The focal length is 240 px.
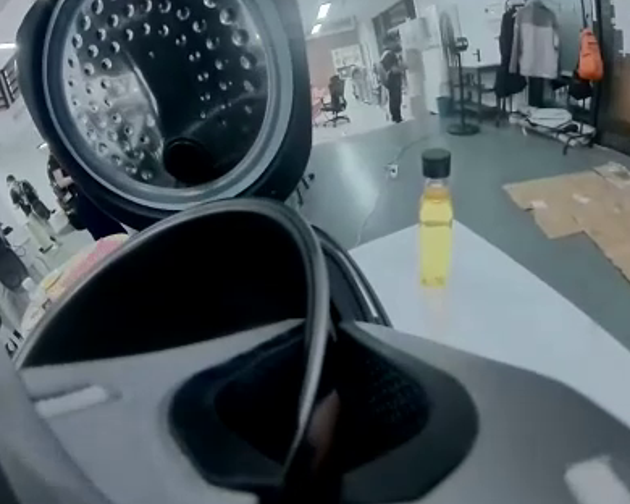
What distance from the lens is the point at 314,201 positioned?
2.196m

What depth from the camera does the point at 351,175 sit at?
7.870ft

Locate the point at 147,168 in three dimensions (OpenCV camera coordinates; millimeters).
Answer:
(-156, -70, 194)

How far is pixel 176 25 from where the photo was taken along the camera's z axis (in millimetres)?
117

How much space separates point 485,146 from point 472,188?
0.891 metres

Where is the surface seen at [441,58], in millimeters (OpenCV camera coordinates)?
(1796, -2671, 2501)

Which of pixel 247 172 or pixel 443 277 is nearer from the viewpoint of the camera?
pixel 247 172

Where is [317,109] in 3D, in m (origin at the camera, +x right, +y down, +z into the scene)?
(0.021, -3.450, 5.274)

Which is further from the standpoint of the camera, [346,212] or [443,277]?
[346,212]

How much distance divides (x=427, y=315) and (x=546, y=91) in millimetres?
3658

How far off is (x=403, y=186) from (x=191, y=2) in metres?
2.061

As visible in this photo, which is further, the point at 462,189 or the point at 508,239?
the point at 462,189

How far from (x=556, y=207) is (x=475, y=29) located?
2715 mm

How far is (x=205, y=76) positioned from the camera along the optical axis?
14.8 cm

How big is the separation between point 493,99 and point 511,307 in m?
3.522

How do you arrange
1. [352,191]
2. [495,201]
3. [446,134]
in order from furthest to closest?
[446,134] > [352,191] > [495,201]

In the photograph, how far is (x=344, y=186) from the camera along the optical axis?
7.366ft

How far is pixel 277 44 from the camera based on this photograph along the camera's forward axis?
0.417 feet

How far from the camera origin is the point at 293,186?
208mm

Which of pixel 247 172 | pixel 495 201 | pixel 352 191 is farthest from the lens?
pixel 352 191

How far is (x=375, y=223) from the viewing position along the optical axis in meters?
1.695

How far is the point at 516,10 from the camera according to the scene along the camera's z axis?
1.181 metres

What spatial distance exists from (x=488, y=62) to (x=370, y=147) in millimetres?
1988
